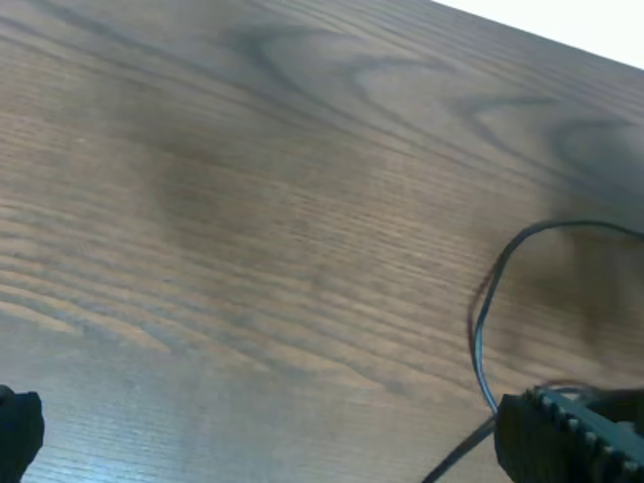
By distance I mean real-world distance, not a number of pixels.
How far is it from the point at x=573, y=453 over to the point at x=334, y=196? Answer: around 13.5 in
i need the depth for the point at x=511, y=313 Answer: around 17.1 in
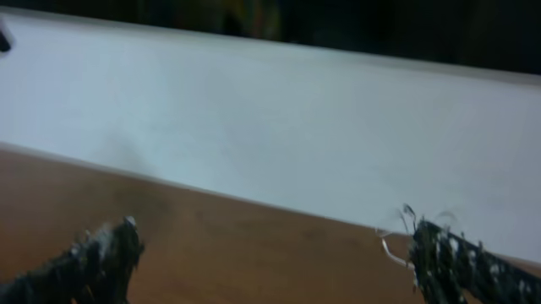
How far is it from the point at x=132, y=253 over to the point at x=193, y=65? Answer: around 23.6 in
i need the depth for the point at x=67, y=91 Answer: around 28.5 in
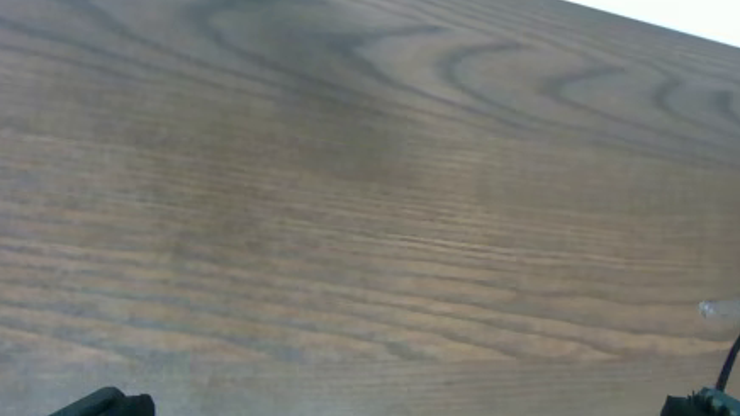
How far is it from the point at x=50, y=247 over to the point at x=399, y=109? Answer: around 10.4 in
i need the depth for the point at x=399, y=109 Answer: around 17.9 in
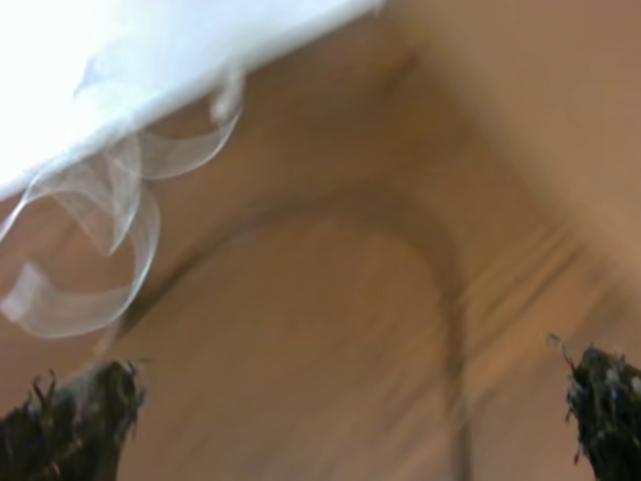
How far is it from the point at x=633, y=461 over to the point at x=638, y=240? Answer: around 11.7 in
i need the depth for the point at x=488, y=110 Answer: around 14.8 in
